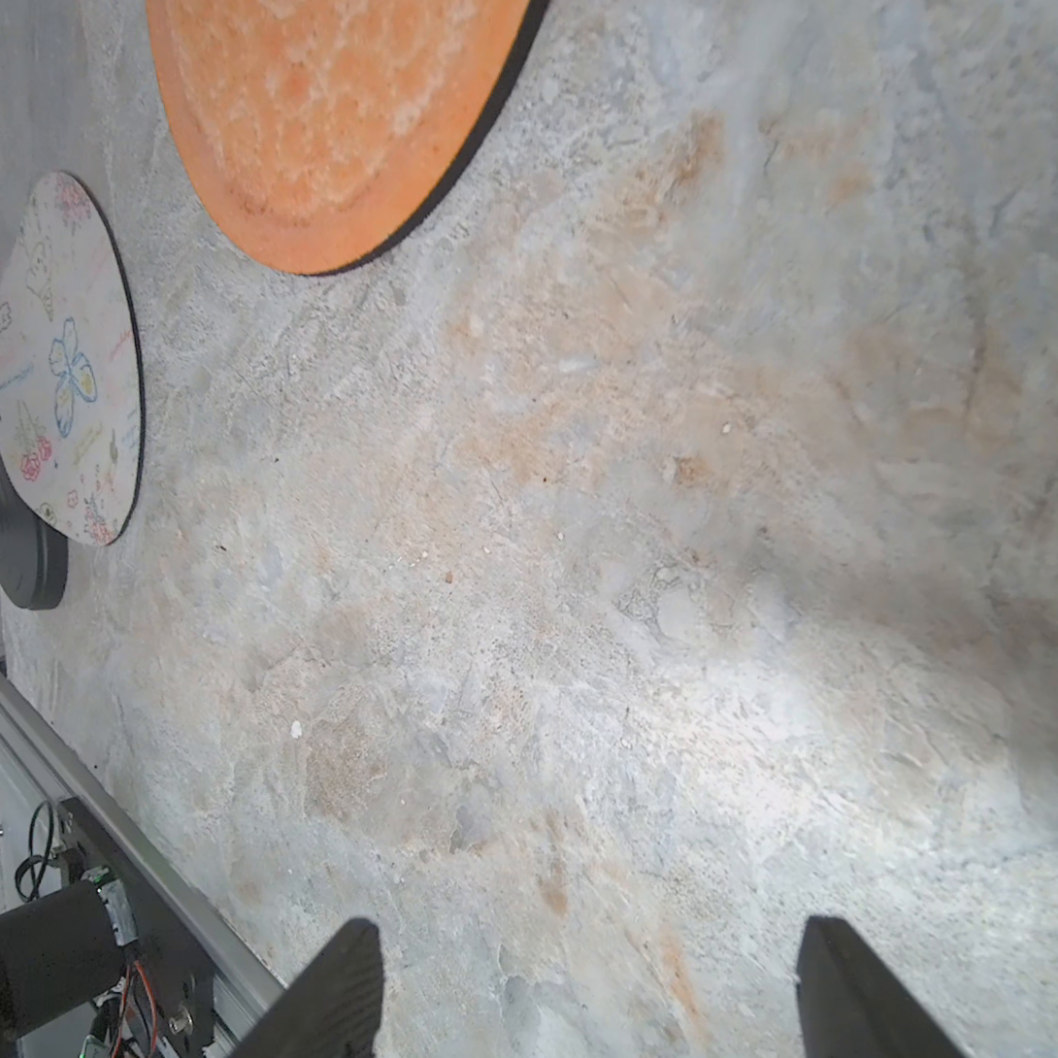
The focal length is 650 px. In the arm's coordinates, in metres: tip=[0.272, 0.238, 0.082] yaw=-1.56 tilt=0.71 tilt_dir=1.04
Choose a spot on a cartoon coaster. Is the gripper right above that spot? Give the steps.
Cartoon coaster: pixel (57, 347)
Where the gripper would land: (775, 771)
Gap right in the image ~ -0.426 m
Gap up in the image ~ 0.132 m
Image right, in the arm's axes = (cos(yaw), sin(yaw)) = (cos(-1.56), sin(-1.56)) = (0.011, -1.000)
Image up, in the arm's axes = (-sin(yaw), cos(yaw)) = (1.000, 0.011)
Move = gap right * image right + gap up * image up = -0.426 * (0.011, -1.000) + 0.132 * (1.000, 0.011) = (0.127, 0.427) m
Goal = tip + move = (0.272, 0.238) + (0.127, 0.427) = (0.399, 0.665) m
Distance to move = sqrt(0.127**2 + 0.427**2) = 0.445 m
Lined up (within 0.02 m)? 0.445 >= 0.02, so no
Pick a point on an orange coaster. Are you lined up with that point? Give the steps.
Orange coaster: pixel (336, 67)
Where the gripper would land: (775, 771)
Gap right in the image ~ -0.144 m
Gap up in the image ~ 0.181 m
Image right, in the arm's axes = (cos(yaw), sin(yaw)) = (cos(-1.56), sin(-1.56)) = (0.011, -1.000)
Image up, in the arm's axes = (-sin(yaw), cos(yaw)) = (1.000, 0.011)
Move = gap right * image right + gap up * image up = -0.144 * (0.011, -1.000) + 0.181 * (1.000, 0.011) = (0.179, 0.146) m
Goal = tip + move = (0.272, 0.238) + (0.179, 0.146) = (0.451, 0.384) m
Distance to move = sqrt(0.179**2 + 0.146**2) = 0.231 m
Lined up (within 0.02 m)? 0.231 >= 0.02, so no
